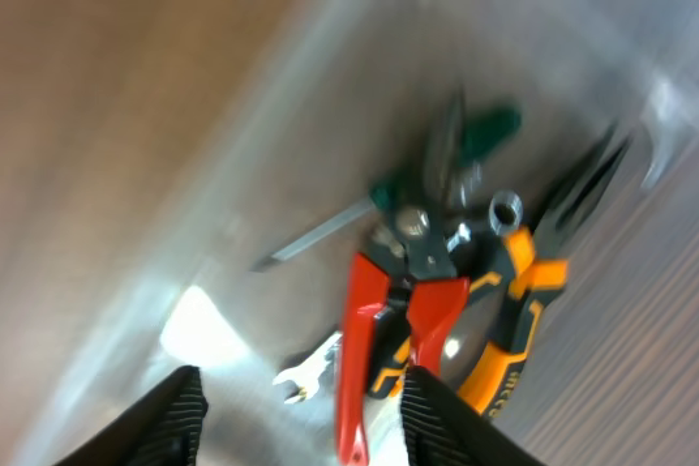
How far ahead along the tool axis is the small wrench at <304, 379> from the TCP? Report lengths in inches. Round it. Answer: About 4 in, forward only.
